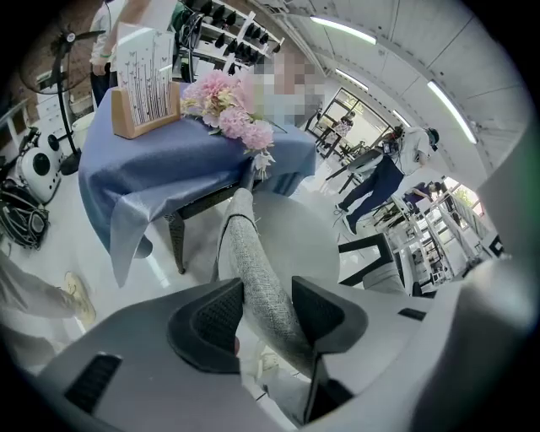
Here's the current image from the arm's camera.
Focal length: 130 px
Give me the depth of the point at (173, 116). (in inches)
The point at (173, 116) sits about 5.6 in away.
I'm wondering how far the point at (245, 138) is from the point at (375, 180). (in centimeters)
Looks like 174.6 cm.
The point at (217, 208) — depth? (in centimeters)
Approximately 90.2 cm.
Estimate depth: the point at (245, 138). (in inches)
6.4 in or so.
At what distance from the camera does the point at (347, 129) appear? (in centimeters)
It's roughly 259.5 cm from the lens.
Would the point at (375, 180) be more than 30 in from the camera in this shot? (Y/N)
Y
